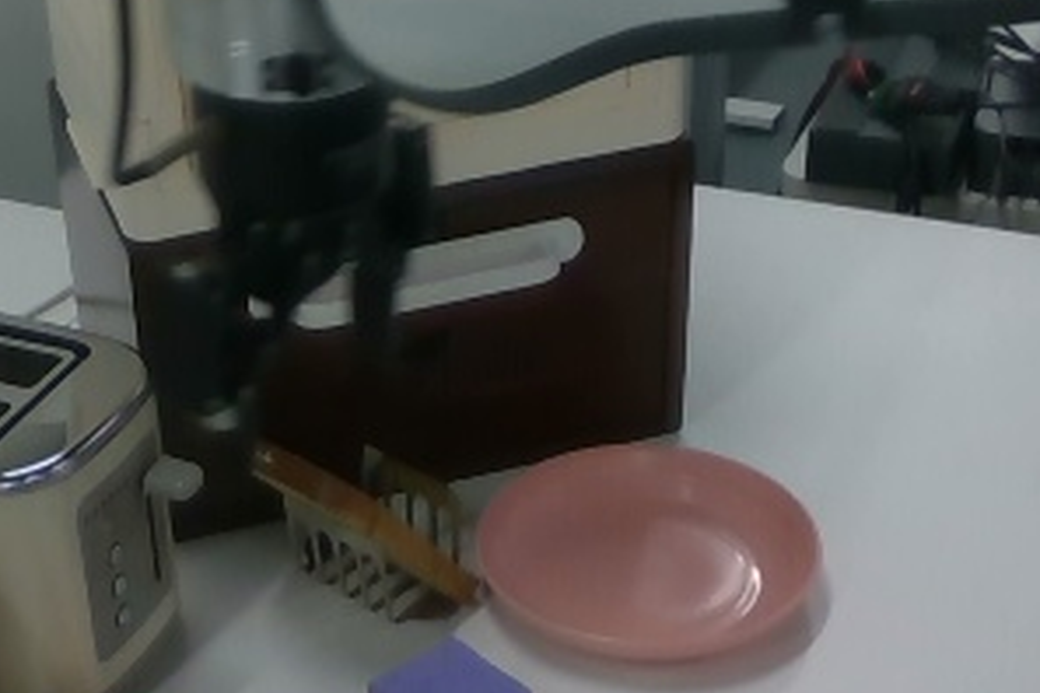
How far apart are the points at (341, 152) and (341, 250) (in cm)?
7.8
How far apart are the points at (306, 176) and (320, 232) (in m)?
0.06
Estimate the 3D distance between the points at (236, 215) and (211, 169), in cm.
1.9
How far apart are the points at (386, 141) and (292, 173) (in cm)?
4.0
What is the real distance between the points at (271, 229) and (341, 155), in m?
0.04
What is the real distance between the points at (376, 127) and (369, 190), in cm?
2.5
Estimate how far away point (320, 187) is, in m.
0.76
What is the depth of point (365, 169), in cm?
76.9
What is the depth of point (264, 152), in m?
0.76
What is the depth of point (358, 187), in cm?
77.1
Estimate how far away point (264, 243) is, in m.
0.79
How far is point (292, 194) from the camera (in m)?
0.76
